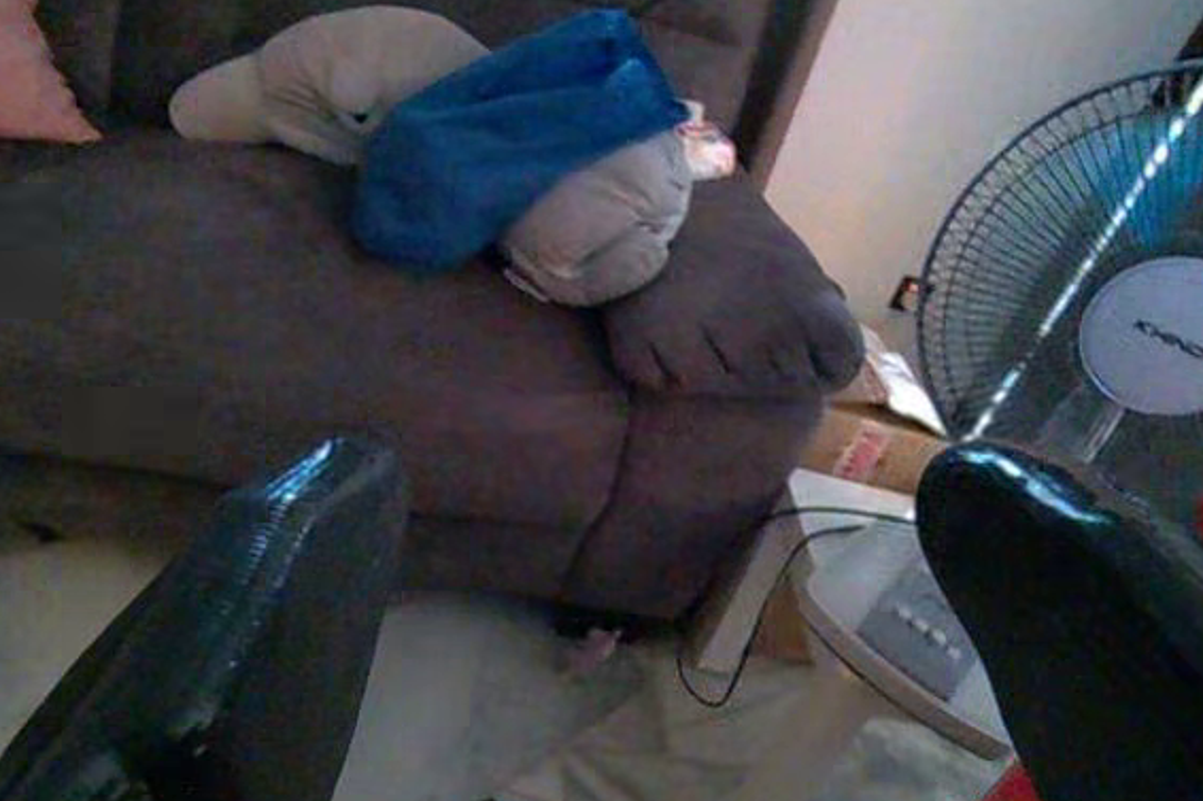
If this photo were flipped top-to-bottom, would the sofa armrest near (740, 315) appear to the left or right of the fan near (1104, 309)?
left

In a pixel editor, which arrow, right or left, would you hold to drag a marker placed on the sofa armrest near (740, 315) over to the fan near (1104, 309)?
right

